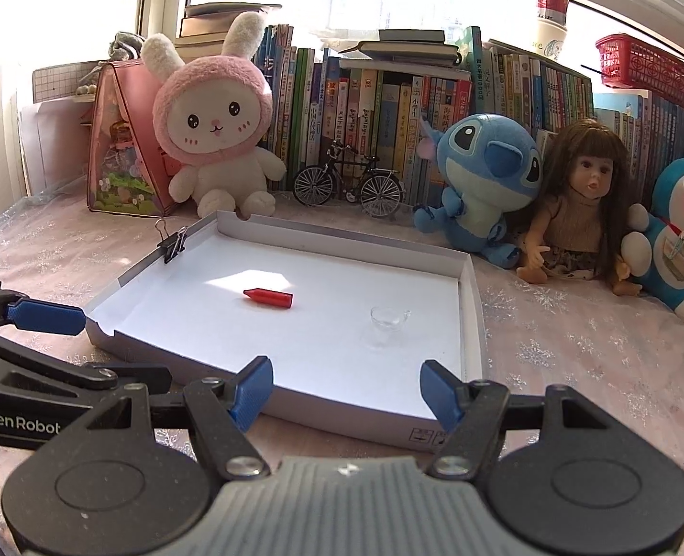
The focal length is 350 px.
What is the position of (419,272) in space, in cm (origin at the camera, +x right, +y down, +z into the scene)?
(8.3, -0.6, 37.9)

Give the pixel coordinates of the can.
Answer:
(552, 3)

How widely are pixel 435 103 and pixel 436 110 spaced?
0.037ft

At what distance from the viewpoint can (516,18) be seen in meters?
0.51

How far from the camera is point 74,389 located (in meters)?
0.09

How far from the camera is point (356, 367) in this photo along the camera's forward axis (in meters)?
0.26

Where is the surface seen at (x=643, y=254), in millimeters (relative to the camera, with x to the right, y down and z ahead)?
(410, -32, 356)

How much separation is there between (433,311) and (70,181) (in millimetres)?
728

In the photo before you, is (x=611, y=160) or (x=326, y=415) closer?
(x=326, y=415)

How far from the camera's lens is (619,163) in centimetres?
34.4

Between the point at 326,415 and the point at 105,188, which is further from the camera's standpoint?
the point at 105,188

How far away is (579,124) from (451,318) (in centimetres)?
32.4

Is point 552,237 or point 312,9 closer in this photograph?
point 552,237

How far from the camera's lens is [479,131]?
38.4cm

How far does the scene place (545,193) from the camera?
15.96 inches

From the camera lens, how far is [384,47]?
450 millimetres

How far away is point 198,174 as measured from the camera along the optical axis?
1.511 feet

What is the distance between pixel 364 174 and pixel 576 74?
41.7 centimetres
